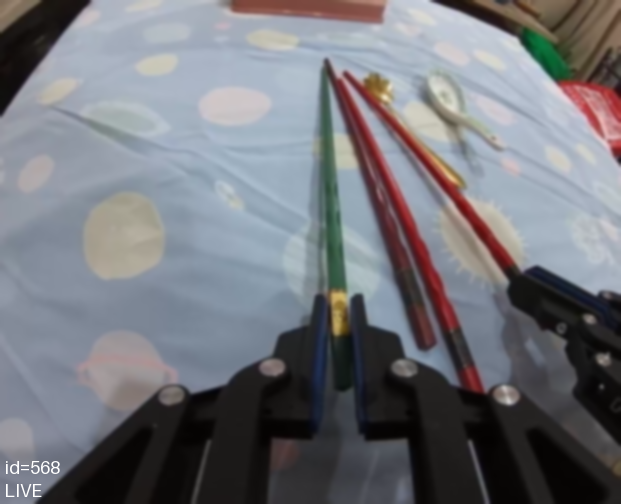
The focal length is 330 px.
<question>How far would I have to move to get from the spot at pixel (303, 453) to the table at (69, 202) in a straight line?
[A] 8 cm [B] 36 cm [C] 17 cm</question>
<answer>C</answer>
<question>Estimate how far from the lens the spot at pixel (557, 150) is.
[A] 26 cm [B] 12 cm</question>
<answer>A</answer>
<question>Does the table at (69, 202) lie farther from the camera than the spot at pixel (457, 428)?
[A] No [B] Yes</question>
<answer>B</answer>
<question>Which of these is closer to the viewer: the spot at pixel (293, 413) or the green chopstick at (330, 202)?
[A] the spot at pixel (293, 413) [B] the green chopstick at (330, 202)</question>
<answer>A</answer>
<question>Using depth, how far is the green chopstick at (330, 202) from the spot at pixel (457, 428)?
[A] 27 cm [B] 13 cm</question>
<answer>B</answer>
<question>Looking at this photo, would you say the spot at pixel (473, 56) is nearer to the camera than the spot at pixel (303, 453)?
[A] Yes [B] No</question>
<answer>B</answer>
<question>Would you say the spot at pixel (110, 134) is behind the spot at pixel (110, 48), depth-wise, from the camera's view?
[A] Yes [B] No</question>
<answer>B</answer>
